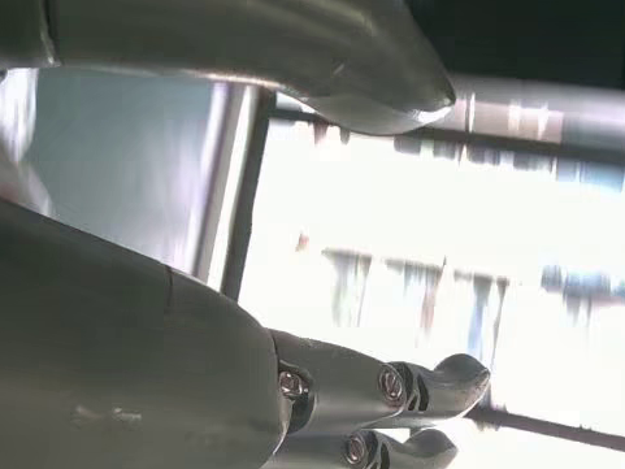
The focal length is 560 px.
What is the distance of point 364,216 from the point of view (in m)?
2.568

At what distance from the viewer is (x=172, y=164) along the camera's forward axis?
26.51 inches

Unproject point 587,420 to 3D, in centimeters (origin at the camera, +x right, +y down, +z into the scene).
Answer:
(111.4, 75.2, 220.5)

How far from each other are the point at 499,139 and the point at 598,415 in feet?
3.978

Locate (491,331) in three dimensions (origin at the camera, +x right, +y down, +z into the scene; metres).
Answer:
(0.769, 0.418, 2.366)

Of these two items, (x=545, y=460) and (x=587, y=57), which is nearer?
(x=587, y=57)

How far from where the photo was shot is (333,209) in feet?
8.548

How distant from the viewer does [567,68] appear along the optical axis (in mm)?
301

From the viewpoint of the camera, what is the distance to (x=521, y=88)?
1.002 ft

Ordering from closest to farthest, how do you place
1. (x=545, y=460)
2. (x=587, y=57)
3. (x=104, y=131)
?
(x=587, y=57)
(x=104, y=131)
(x=545, y=460)

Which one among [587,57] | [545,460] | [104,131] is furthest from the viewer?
[545,460]

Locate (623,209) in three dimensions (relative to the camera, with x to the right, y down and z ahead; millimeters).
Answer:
(1295, -103, 2264)

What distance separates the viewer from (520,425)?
89.00 inches

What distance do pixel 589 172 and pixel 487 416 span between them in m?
1.117

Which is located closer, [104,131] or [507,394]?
[104,131]

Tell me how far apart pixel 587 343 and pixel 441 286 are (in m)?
0.640

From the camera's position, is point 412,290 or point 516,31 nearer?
point 516,31

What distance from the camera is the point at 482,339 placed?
2.371m

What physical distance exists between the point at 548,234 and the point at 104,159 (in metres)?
2.162

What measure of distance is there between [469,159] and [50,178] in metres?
2.193

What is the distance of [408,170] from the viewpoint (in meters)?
2.525

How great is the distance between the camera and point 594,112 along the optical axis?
0.982 feet

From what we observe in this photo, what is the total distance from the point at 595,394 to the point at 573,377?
0.341 ft
